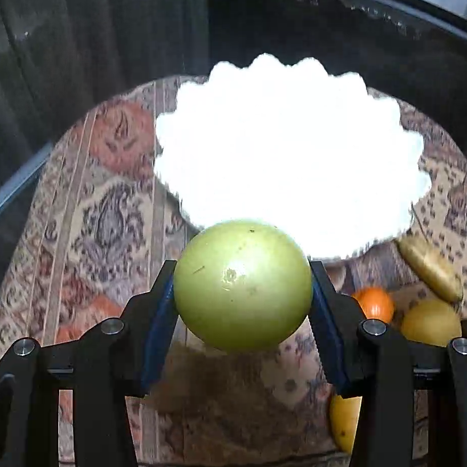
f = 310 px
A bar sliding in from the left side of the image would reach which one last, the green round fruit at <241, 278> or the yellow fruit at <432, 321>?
the yellow fruit

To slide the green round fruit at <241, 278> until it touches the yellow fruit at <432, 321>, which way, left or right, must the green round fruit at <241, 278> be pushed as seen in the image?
right

